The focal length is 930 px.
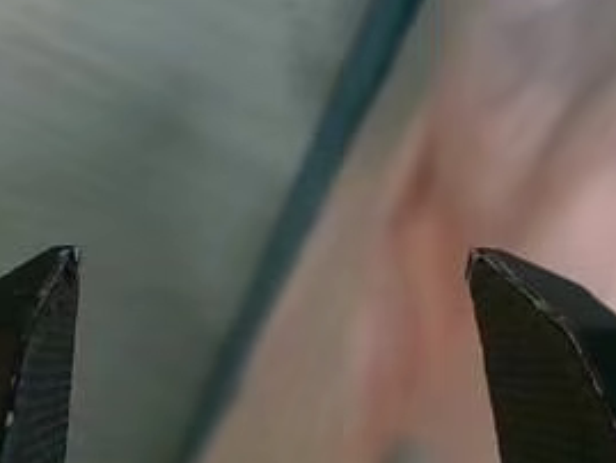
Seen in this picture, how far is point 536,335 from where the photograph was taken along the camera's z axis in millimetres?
99

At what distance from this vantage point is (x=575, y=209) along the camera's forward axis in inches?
8.52

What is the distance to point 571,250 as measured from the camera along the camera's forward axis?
21.3cm

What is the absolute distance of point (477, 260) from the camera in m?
0.115

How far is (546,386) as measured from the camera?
97 mm

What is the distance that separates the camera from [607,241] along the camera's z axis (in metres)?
0.208

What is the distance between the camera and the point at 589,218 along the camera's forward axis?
0.213m

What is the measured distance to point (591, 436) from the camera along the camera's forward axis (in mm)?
87
